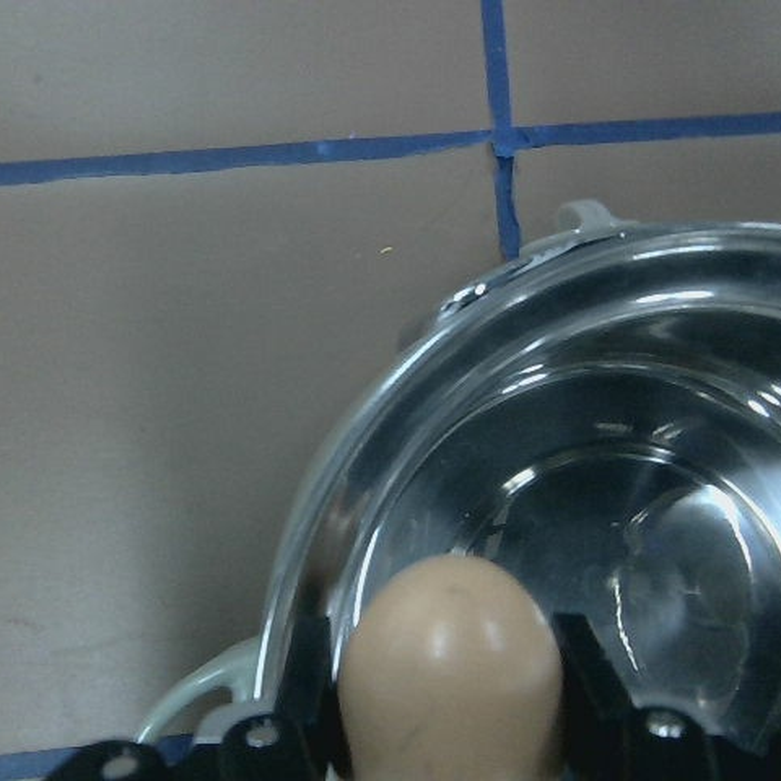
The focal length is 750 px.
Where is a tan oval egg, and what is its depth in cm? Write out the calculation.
Pixel: (449, 666)
Edges: (340, 668), (560, 668)
Size in the image = 560 − 340 = 220 px
Physical size ≈ 4.1 cm
Depth = focal length × physical size ÷ size in the image = 750 × 4.1 ÷ 220 = 14.0 cm
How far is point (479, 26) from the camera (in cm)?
33.3
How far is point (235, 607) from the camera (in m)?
0.303
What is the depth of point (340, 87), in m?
0.327
